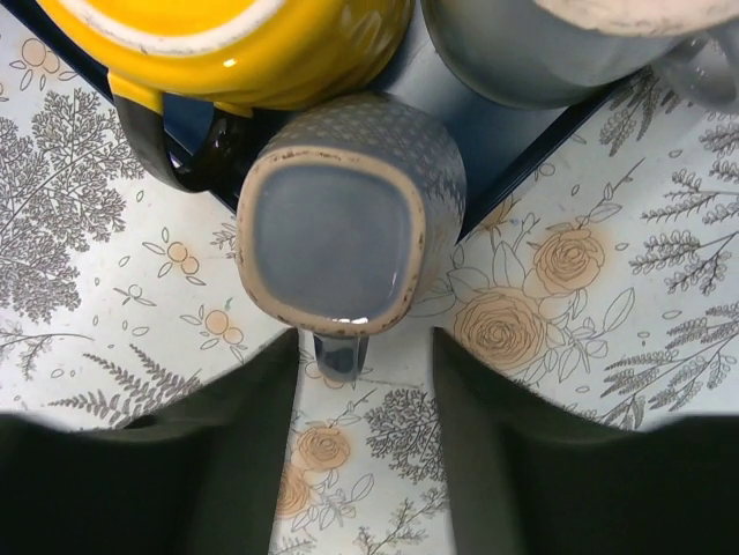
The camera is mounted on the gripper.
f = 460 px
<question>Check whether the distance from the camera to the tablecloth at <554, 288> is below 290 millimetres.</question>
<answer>Yes.</answer>
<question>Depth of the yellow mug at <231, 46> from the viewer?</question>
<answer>92 millimetres.</answer>
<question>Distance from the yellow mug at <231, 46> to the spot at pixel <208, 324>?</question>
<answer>147 millimetres.</answer>
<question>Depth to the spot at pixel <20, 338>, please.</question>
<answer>231 millimetres.</answer>
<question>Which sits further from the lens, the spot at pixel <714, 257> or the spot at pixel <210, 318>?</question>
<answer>The spot at pixel <210, 318>.</answer>
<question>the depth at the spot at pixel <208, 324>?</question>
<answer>213 millimetres.</answer>
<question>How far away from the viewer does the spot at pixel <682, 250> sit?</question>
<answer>174 millimetres.</answer>
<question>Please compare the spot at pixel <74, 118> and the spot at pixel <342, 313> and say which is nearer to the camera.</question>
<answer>The spot at pixel <342, 313>.</answer>
